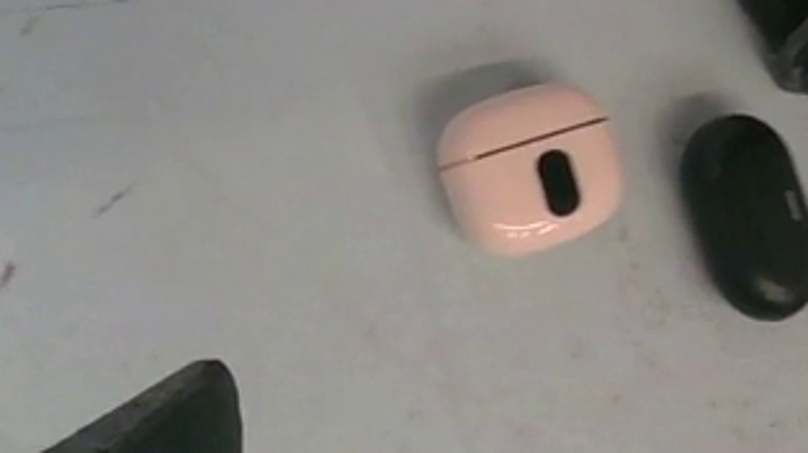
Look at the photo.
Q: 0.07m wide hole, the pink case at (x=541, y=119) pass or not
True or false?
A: True
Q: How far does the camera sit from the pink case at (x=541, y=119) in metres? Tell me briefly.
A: 0.310m or so.
